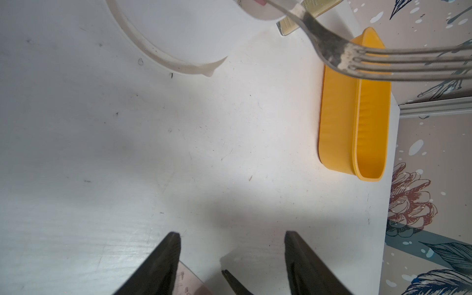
- Is the fork at 383,60 to the left of the robot's fingers?
- No
- For the gripper to reach the fork at 383,60, is the correct image-space direction down or up?
- Up
- Is the storage box at 336,128 more than 0.11 meters distant from the gripper fingertips along a straight line?
- Yes
